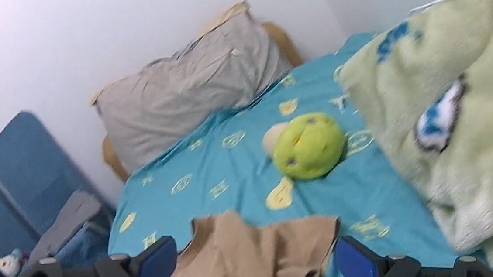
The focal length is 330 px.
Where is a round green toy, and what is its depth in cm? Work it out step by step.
Position in the image: (306, 146)
Opposite edges: (272, 160), (344, 133)
Size in pixels = √((344 - 272)² + (160 - 133)²) = 77 px
Physical size ≈ 14.3 cm
Depth = focal length · physical size / size in pixels = 330 · 14.3 / 77 = 61.3 cm
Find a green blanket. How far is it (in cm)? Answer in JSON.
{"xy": [478, 97], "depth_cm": 21.7}
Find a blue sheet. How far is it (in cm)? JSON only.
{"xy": [218, 170], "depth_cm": 81.1}
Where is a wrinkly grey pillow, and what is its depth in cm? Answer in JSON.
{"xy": [155, 107], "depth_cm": 106.2}
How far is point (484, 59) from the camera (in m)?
0.221
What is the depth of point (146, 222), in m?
0.808
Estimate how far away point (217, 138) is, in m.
0.987
